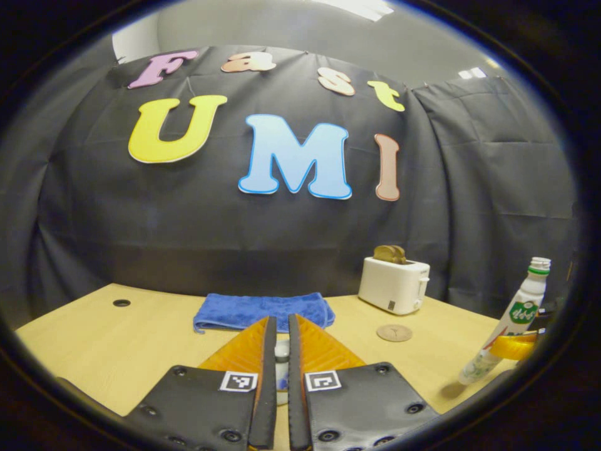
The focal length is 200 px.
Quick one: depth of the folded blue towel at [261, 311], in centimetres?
50 centimetres.
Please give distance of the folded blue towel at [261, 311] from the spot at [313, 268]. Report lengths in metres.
0.26 metres.
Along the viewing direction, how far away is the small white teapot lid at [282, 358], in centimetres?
7 centimetres.
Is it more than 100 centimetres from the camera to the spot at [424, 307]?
No.
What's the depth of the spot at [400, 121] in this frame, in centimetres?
88 centimetres.
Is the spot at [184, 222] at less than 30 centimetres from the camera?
No.
